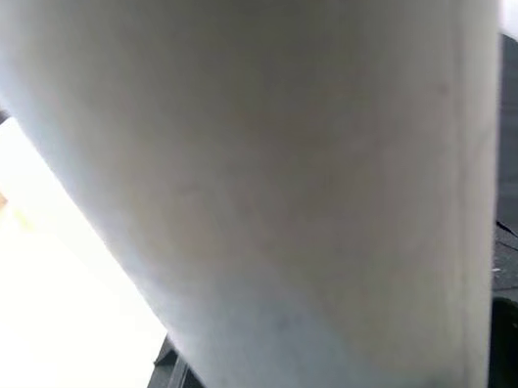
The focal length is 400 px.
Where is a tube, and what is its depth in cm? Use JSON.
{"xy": [267, 150], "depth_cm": 4.6}
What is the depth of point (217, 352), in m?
0.062
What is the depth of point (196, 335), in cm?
6.1
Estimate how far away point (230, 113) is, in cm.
4.4
